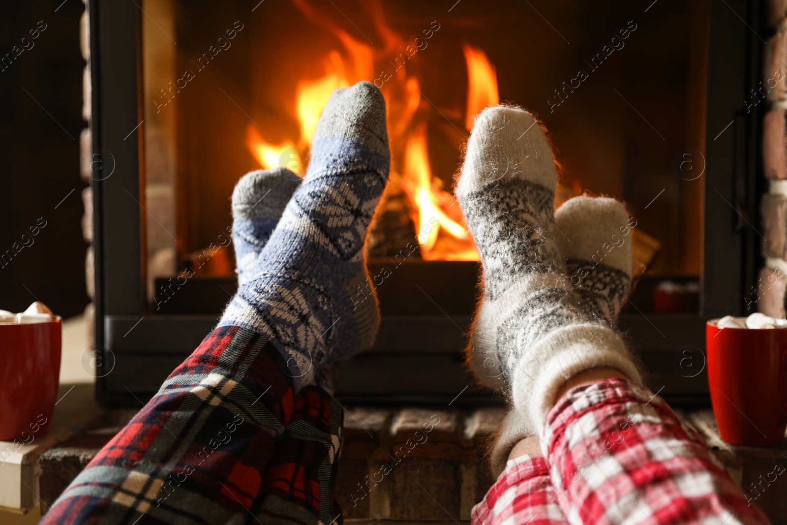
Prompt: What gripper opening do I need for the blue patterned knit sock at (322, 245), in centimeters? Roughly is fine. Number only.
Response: 9

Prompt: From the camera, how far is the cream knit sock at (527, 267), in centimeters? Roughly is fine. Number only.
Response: 74

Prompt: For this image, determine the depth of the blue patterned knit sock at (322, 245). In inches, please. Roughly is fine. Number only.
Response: 30

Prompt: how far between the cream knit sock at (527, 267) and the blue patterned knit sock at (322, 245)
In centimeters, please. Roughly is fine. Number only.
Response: 18

